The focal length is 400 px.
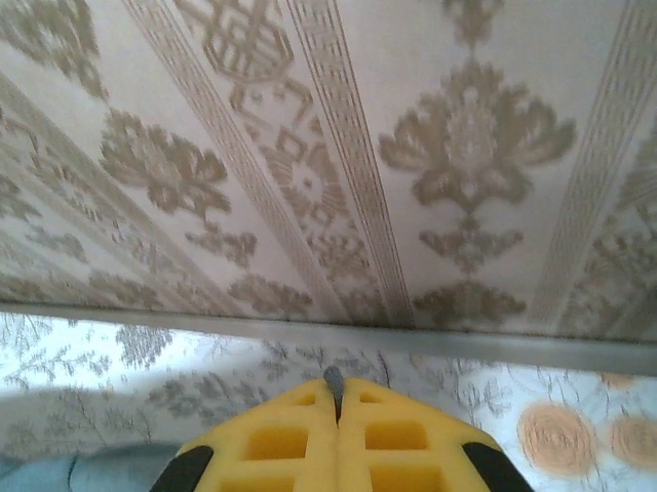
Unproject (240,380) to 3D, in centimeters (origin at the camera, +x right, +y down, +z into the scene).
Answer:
(-6.7, 10.0, 29.6)

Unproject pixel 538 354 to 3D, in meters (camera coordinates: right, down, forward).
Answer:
(0.133, 0.070, 0.256)

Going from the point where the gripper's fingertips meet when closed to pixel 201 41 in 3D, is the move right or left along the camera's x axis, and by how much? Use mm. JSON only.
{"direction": "left", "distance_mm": 44}

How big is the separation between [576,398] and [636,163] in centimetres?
15.4

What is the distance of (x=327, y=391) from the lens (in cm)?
8.3

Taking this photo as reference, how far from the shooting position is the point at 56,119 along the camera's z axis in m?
0.176

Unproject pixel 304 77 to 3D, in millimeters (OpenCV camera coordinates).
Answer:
(-9, -57, 136)

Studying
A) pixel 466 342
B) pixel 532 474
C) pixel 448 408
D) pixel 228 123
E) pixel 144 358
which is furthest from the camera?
pixel 144 358

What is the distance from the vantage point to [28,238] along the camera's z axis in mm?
289

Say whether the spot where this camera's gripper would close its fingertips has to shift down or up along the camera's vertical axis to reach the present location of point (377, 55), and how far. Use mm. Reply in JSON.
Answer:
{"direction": "up", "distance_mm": 95}

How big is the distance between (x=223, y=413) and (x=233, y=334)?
0.060 meters

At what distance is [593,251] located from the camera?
0.188 m

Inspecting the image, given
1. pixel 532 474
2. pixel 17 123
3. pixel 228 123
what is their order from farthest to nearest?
pixel 532 474 → pixel 17 123 → pixel 228 123

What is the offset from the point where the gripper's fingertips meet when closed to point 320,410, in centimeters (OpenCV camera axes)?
(-0.3, -0.5, -1.8)

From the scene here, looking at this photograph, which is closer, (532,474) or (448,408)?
(532,474)

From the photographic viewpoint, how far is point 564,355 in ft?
0.833

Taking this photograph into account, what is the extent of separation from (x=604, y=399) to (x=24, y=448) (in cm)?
41.4

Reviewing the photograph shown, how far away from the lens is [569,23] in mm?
107

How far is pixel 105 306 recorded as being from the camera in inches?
15.40

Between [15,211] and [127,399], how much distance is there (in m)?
0.159

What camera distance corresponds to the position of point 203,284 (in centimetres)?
30.3

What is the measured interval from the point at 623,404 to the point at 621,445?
0.073 ft

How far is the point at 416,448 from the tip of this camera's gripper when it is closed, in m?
0.026

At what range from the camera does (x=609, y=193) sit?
155mm

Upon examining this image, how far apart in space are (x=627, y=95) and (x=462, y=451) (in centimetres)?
12.1

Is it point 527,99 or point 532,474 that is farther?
point 532,474

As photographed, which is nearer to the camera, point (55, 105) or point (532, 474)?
point (55, 105)
